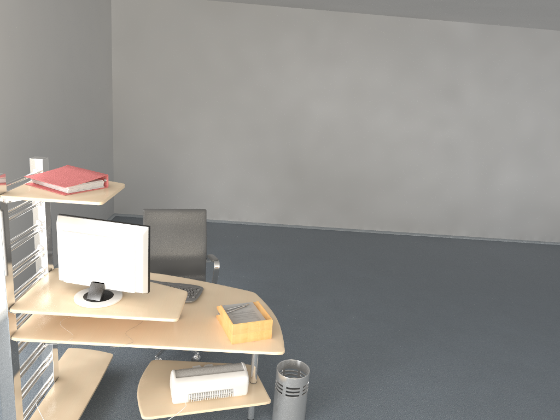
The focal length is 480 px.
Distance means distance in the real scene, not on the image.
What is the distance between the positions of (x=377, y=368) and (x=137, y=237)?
222cm

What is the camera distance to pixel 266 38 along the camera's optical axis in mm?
6424

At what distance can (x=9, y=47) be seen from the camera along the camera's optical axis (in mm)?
3869

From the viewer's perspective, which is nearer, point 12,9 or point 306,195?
point 12,9

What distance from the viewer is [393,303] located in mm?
4886

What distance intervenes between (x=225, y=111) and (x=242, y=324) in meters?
4.59

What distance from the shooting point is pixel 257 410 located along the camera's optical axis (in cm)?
316

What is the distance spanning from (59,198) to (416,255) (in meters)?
4.98

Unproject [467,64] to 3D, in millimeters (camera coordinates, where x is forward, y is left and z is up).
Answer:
(6585, -2551, 1972)

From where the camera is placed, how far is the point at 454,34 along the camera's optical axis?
6.48m

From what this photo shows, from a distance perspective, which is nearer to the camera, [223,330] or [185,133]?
[223,330]

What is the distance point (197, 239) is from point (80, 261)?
4.28ft

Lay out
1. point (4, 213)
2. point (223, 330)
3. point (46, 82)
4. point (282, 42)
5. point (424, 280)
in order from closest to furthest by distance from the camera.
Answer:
point (4, 213) → point (223, 330) → point (46, 82) → point (424, 280) → point (282, 42)

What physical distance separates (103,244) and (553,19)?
5.70 m

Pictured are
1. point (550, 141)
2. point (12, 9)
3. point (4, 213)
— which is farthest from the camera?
point (550, 141)

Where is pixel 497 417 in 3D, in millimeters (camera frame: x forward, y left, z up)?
(3282, -1475, -1405)

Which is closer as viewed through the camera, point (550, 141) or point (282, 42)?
point (282, 42)

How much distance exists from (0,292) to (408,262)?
186 inches

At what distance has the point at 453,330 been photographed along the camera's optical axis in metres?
4.44

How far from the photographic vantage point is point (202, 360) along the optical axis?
12.0 ft

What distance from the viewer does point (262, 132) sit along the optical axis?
6754 millimetres

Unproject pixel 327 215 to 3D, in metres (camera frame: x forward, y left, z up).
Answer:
(7.10, -0.69, -0.08)

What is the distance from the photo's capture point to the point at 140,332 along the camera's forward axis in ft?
8.52
